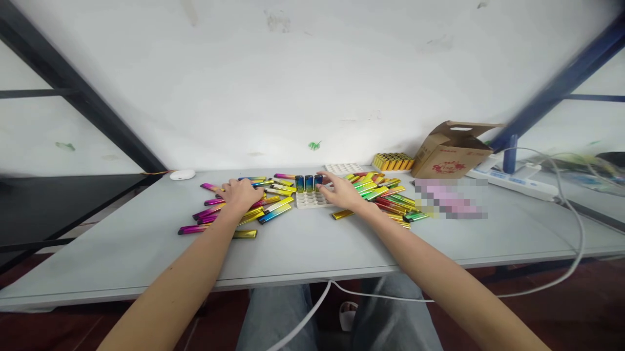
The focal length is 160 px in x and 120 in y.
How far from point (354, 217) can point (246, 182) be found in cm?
27.5

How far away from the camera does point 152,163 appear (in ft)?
1.642

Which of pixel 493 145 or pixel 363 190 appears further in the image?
pixel 493 145

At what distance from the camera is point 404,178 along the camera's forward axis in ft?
1.635

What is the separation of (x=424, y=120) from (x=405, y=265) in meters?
0.517

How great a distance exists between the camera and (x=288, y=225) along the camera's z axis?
32.8 centimetres

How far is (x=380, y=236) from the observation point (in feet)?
0.911

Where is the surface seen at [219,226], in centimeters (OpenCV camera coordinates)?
(-16.7, 11.5, 27.0)

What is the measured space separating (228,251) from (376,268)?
0.841 feet

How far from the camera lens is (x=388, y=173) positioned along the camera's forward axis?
0.514 metres

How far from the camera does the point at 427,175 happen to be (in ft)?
1.607

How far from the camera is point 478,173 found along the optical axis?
495 mm

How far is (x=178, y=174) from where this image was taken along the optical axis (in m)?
0.470

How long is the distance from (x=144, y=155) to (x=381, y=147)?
76.9 centimetres

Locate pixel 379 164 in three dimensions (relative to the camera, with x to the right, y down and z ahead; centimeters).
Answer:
(21.6, -5.2, 52.8)

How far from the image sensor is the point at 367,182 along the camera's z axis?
0.445 metres

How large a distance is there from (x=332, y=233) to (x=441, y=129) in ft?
1.564

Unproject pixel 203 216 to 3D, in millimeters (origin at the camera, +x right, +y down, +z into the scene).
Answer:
(-247, 118, 343)

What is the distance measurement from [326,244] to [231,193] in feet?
0.808
